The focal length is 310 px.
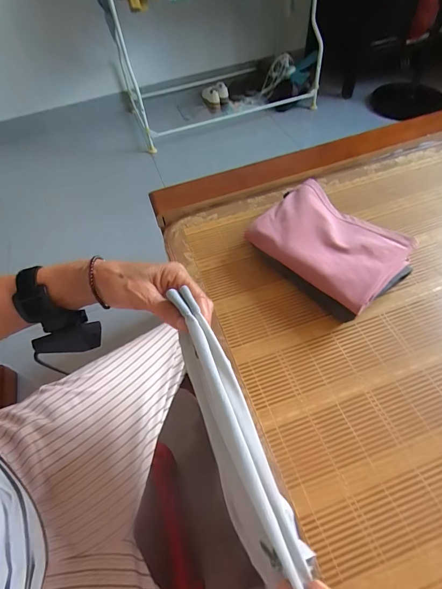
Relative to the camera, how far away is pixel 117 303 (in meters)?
0.310

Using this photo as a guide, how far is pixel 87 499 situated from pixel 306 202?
57.4 centimetres

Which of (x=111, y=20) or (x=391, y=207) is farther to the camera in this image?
(x=111, y=20)

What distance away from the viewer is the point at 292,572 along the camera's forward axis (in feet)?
0.630

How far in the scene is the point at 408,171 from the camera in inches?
30.29

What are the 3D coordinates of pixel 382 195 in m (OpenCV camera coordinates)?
(0.375, -0.231, 0.725)

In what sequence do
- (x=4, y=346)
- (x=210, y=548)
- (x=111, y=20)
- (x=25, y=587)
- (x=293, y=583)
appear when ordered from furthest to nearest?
(x=111, y=20), (x=4, y=346), (x=210, y=548), (x=25, y=587), (x=293, y=583)

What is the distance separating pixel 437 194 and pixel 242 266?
1.609 ft

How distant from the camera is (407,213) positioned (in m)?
0.688

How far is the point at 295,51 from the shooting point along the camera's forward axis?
201.9 cm

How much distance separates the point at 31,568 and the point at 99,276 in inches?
10.72

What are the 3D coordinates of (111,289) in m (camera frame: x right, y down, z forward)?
(-0.103, -0.005, 0.294)

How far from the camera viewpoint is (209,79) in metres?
1.999

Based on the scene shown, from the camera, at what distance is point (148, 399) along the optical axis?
18.45 inches

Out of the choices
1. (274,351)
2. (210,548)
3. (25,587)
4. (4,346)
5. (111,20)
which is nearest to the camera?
(25,587)

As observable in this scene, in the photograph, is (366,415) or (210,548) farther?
(210,548)

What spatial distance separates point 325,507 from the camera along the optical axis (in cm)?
40.3

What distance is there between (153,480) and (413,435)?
63.3 cm

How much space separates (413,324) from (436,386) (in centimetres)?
10.9

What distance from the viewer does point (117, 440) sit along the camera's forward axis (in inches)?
16.38

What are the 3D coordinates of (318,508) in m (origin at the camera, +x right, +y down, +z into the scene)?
(0.126, 0.277, 0.402)

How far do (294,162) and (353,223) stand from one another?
264 mm

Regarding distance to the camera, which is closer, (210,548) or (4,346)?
(210,548)
